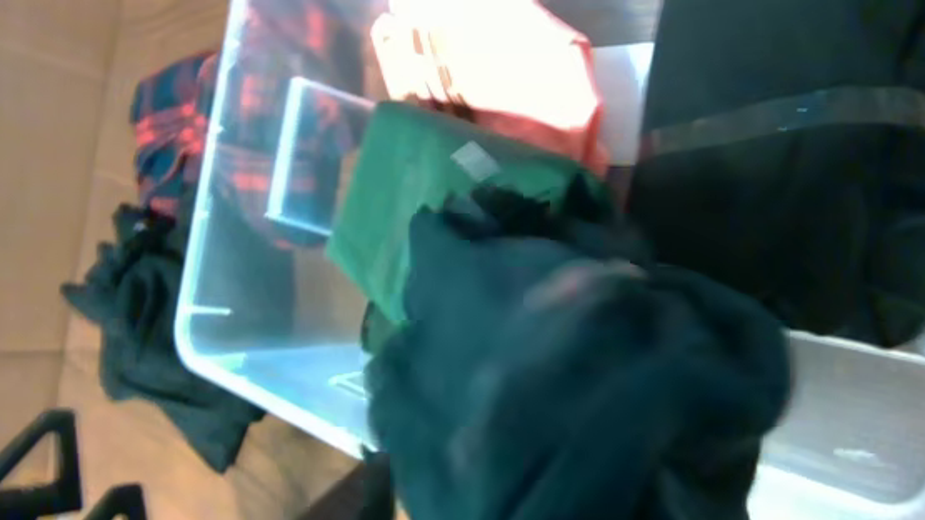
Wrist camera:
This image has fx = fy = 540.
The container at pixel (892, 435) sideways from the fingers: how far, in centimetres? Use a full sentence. The sideways correction needed to align the end effector with the container at pixel (892, 435) is 16.3 centimetres to the right.
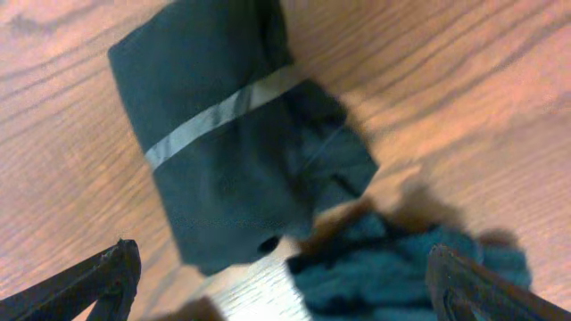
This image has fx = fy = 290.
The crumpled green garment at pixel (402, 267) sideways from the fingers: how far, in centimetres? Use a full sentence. The sideways correction needed to align the end effector with the crumpled green garment at pixel (402, 267) is 7.5 centimetres to the right.
